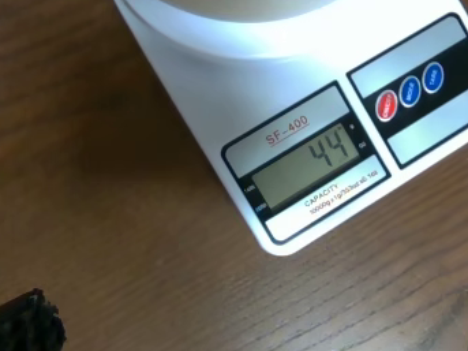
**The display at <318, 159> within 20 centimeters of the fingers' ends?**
yes

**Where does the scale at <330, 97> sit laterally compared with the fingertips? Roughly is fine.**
3 centimeters right

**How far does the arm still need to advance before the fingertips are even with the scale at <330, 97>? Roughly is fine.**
approx. 14 centimeters

